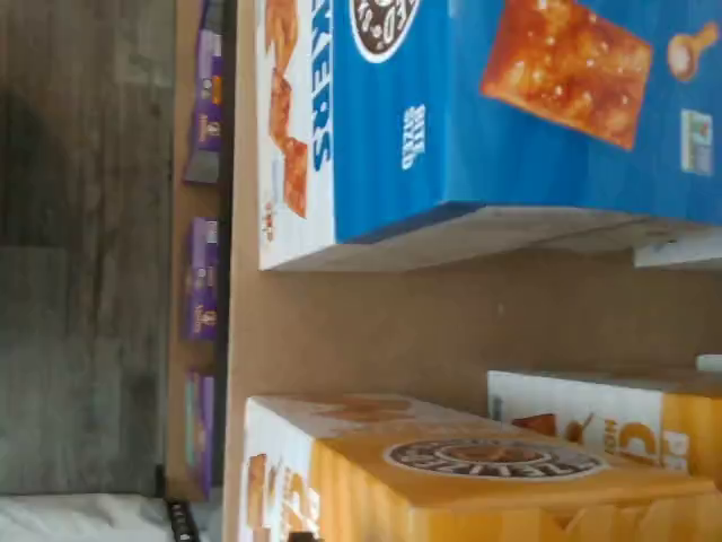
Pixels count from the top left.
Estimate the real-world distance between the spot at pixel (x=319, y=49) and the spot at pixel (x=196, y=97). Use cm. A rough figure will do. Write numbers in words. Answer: Sixty-one centimetres
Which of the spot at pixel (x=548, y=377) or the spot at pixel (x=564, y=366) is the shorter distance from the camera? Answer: The spot at pixel (x=548, y=377)
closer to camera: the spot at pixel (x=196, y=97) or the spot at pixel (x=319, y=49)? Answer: The spot at pixel (x=319, y=49)
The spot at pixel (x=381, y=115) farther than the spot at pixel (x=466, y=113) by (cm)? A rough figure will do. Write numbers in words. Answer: Four centimetres
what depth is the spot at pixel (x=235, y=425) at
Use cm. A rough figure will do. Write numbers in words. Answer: Thirty-two centimetres
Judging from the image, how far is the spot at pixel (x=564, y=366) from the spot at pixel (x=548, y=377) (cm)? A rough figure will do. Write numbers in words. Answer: Seven centimetres
